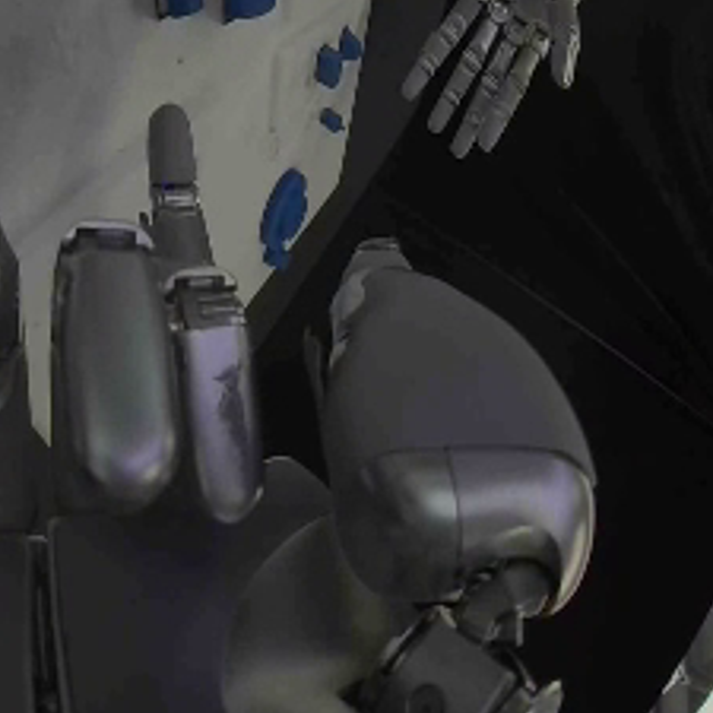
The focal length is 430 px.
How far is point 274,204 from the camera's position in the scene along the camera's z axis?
1.100ft

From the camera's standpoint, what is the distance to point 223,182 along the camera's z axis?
25.4 centimetres

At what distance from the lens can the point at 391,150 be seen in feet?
2.364

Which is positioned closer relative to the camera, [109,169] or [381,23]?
[109,169]

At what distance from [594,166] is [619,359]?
366 mm

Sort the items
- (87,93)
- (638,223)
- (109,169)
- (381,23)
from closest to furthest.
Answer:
(87,93) → (109,169) → (381,23) → (638,223)

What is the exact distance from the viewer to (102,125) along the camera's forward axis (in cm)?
14.5

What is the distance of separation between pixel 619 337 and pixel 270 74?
953mm

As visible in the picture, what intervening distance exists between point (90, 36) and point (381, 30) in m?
0.379

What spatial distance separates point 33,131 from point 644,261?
1039 mm

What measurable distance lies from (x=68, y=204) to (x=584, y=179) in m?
0.908

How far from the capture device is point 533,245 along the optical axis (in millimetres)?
894

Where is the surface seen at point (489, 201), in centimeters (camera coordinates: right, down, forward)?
(29.6, -25.5, 88.5)

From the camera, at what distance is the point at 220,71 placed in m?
0.198

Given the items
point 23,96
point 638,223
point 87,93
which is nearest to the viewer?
point 23,96

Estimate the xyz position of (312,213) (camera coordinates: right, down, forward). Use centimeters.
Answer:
(-4.8, -12.6, 45.7)

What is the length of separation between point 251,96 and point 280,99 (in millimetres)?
40

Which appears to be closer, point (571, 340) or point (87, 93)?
point (87, 93)

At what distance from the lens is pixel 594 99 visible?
714 millimetres

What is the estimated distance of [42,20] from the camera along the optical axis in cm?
9.5

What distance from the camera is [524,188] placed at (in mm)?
847

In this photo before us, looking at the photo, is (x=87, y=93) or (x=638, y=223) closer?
(x=87, y=93)

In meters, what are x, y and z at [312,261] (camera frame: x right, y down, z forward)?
(-0.059, -0.102, 0.564)
